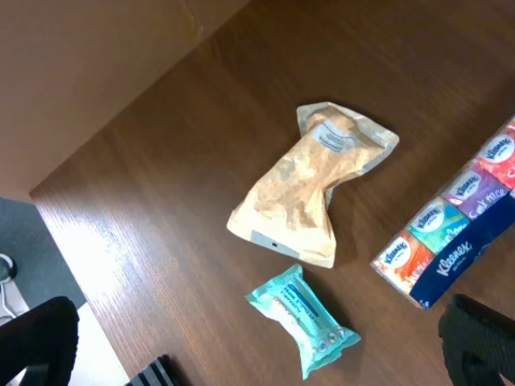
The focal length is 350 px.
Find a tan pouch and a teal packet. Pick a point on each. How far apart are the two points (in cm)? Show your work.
Tan pouch: at (280, 219), depth ~ 44.7 cm
Teal packet: at (283, 299), depth ~ 40.8 cm
Difference in the image plane ~ 9.0 cm
Depth difference = 44.7 - 40.8 = 3.9 cm
Total distance = sqrt(difference in the image plane**2 + depth difference**2) = sqrt(9.0**2 + 3.9**2) = 9.8 cm
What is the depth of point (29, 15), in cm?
38.4
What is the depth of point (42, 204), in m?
0.565
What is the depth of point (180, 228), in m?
0.501
